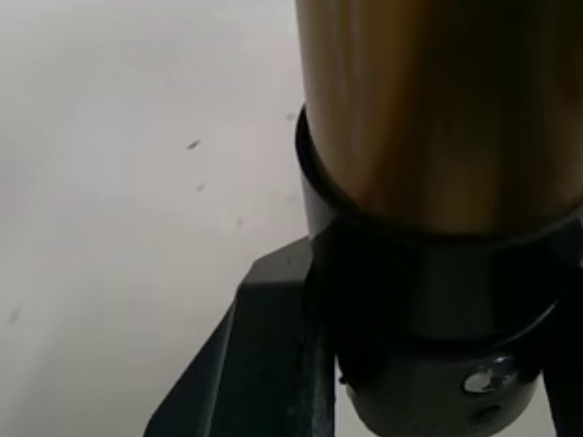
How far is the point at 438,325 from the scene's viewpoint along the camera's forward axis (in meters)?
0.072

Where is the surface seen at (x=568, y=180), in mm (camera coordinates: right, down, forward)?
(24, -3, 62)

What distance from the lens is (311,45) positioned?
62 mm

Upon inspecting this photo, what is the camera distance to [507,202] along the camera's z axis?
0.200 ft

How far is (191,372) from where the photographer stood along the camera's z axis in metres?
0.070

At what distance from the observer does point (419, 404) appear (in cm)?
8.3

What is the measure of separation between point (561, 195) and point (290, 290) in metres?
0.029

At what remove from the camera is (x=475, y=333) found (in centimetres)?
7.3

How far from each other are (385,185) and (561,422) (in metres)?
0.039

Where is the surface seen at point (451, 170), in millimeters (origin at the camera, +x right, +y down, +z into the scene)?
(13, -4, 59)

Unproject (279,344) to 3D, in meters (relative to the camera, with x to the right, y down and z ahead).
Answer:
(-0.001, 0.012, 0.070)

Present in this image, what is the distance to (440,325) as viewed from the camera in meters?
0.072

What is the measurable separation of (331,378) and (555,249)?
0.031 metres

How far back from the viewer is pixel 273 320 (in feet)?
0.240

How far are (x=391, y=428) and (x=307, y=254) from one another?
24 mm

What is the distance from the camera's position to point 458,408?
82 millimetres
